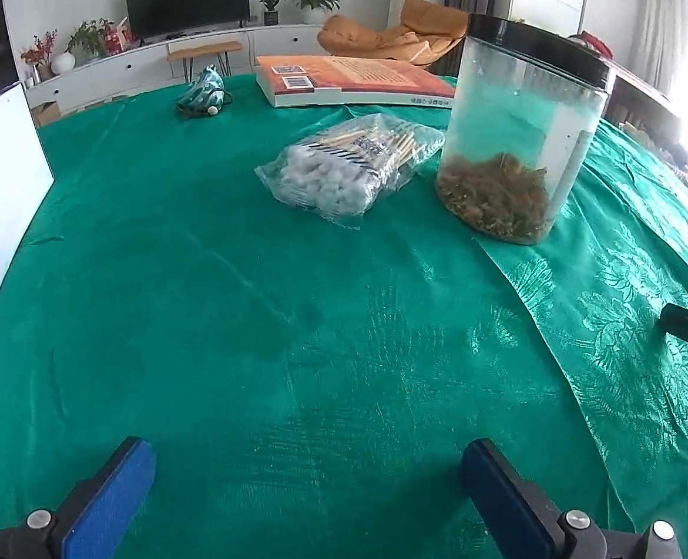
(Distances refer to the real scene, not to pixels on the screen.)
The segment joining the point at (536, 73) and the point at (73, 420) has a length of 9.8 inches.
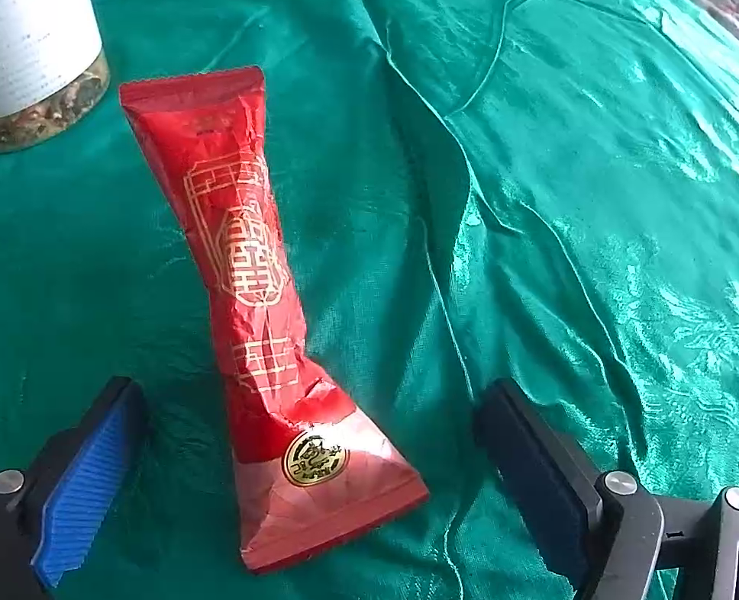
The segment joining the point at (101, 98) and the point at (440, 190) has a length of 6.4 inches.
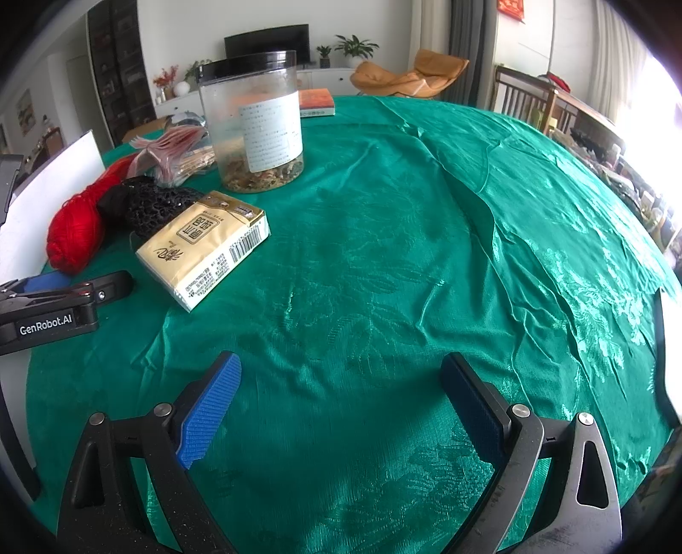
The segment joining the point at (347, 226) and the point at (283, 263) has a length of 2.0 inches.
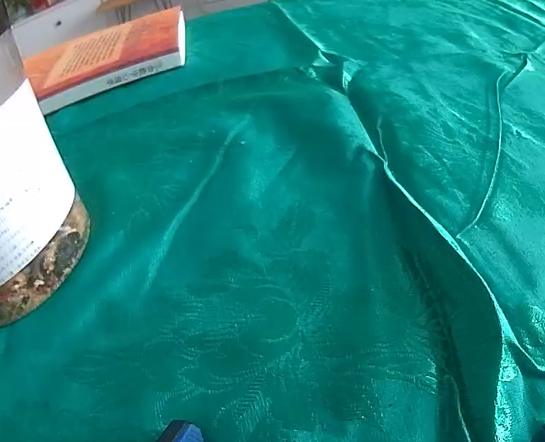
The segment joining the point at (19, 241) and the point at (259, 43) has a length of 10.4 inches.
